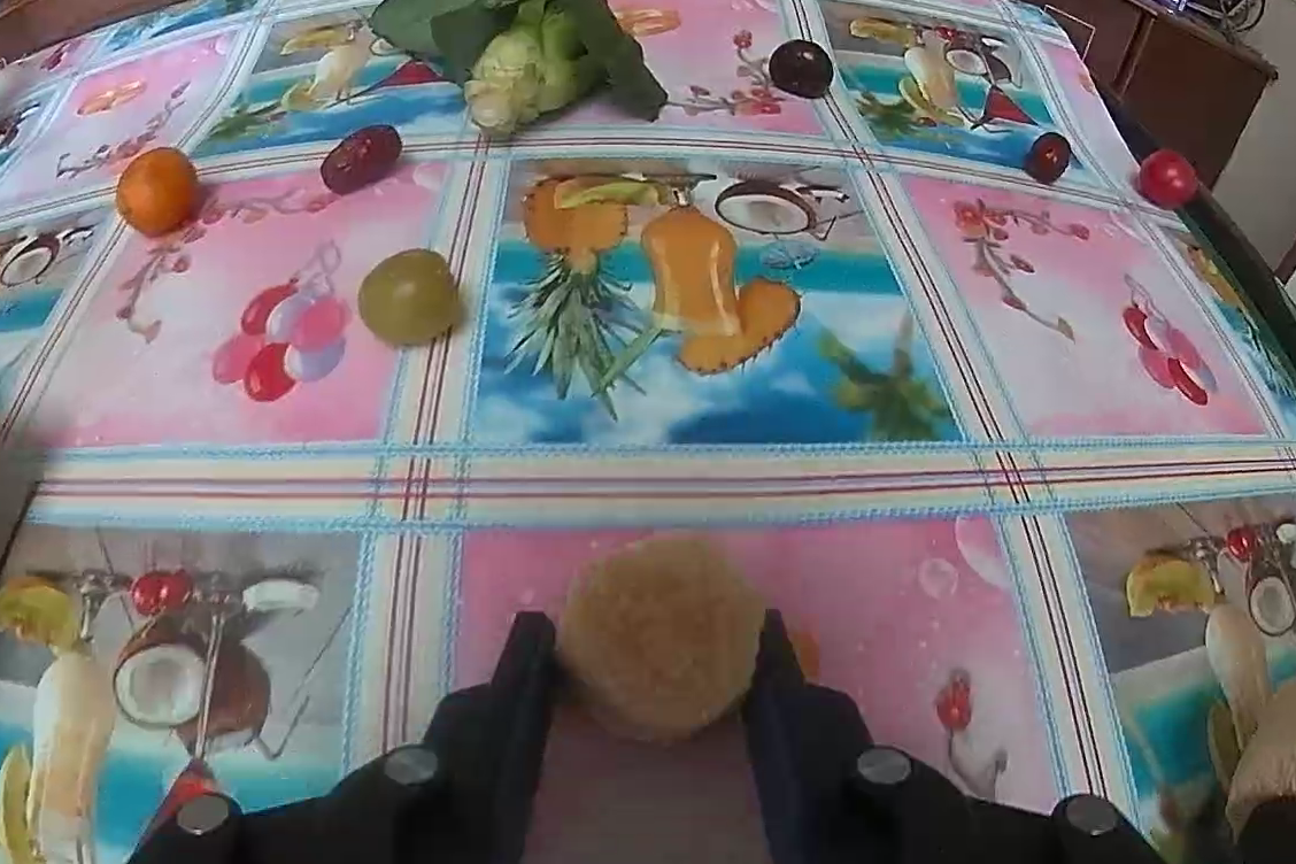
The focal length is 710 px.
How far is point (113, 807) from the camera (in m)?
0.101
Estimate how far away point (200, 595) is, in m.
0.131
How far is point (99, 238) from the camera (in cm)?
20.4
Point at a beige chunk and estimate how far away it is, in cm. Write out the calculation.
Pixel: (656, 634)
Endpoints: (578, 688), (747, 583)
Span in pixels = sqrt((747 - 578)^2 + (688 - 583)^2) = 199 px
Physical span ≈ 2.9 cm
Depth = focal length * physical span / span in pixels = 710 * 2.9 / 199 = 10.3 cm
